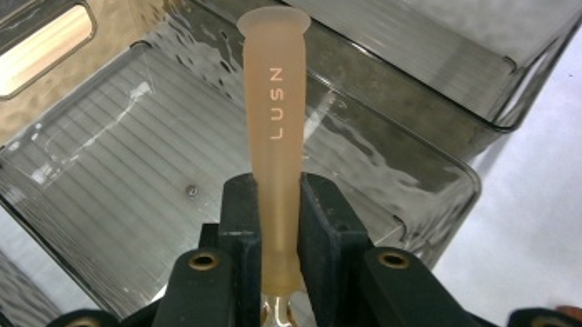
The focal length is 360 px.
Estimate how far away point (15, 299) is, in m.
0.172
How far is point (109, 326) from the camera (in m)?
0.058
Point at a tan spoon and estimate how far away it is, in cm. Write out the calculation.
Location: (272, 25)
Endpoints: (273, 7), (273, 294)
Span in the image = 294 − 7 = 287 px
Physical span ≈ 7.2 cm
Distance from the camera = focal length × physical span / span in the image = 360 × 7.2 / 287 = 9.0 cm
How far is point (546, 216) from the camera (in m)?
0.244
